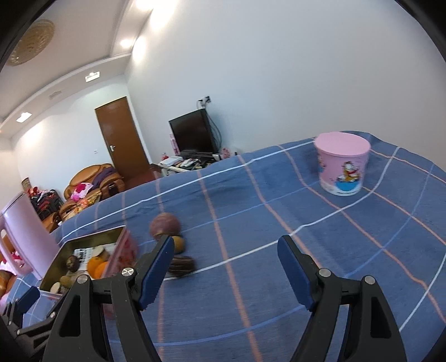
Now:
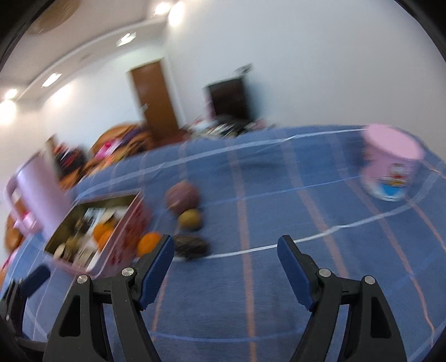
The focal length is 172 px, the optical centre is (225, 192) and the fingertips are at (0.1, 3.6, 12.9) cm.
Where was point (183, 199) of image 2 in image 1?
[165, 228]
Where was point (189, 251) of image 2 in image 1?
[178, 269]
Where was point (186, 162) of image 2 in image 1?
[164, 195]
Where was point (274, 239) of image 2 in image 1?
[251, 246]
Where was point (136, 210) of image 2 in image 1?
[125, 242]
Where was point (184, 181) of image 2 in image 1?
[164, 212]
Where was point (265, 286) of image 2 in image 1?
[251, 284]
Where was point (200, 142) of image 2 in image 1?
[172, 176]
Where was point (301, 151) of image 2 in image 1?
[265, 170]
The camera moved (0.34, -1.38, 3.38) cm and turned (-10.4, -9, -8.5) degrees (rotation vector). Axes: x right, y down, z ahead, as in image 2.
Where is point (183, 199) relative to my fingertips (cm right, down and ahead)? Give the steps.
Same point in image 1: (165, 228)
Lens distortion: too large to triangulate
Depth: about 21.4 cm
Right of the camera = (x - centre x) * depth / focal length = (183 - 225) * 21.4 / 172 = -5.2 cm
Down from the camera = (y - centre y) * depth / focal length = (199 - 192) * 21.4 / 172 = 0.9 cm
From the fingertips = (right, down, depth) - fingertips = (-5.2, 0.9, 21.4) - (0.1, 3.6, 12.9) = (-5.3, -2.7, 8.5) cm
Between the fingers? no
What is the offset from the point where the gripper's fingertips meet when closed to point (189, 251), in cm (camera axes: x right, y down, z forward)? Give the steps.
Same point in image 1: (178, 269)
Lens distortion: too large to triangulate
Depth: about 16.5 cm
Right of the camera: about -3.7 cm
Down from the camera: about 6.0 cm
From the fingertips = (right, down, depth) - fingertips = (-3.7, 6.0, 16.5) - (0.1, 3.6, 12.9) = (-3.8, 2.4, 3.6) cm
Between the fingers? no
